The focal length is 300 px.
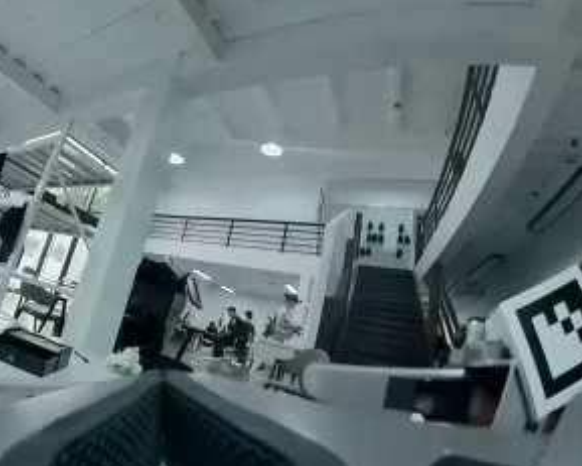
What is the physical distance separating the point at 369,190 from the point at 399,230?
143.2 centimetres

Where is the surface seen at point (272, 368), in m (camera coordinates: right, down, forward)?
(-0.108, 1.242, 2.785)

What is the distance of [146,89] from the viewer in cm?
196.4

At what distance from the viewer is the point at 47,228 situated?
1.81 meters

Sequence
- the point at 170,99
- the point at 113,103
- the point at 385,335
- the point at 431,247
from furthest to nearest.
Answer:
1. the point at 431,247
2. the point at 385,335
3. the point at 113,103
4. the point at 170,99

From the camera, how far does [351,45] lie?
5.636 feet

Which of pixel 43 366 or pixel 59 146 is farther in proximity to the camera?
pixel 59 146

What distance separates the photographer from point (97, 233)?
60.35 inches

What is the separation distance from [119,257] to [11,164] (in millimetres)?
1443

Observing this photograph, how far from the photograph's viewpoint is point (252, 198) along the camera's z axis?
263.95 inches

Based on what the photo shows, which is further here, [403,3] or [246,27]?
[246,27]

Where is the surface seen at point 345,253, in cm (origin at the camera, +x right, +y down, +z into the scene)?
(66.2, 24.3, 395.3)

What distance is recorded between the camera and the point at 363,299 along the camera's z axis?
5.30 metres

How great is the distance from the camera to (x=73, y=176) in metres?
1.85

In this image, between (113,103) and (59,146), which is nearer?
(59,146)

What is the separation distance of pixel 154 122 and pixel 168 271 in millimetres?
1195

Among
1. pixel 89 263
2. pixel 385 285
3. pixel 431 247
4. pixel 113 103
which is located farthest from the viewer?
pixel 385 285

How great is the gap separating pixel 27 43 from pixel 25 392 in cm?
277.9

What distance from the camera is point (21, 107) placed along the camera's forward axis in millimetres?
2459

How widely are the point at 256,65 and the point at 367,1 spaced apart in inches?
30.03

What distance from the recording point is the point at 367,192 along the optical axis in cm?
711.7

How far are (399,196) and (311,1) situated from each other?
19.289ft

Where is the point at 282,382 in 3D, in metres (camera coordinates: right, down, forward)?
(-0.005, 1.325, 2.690)
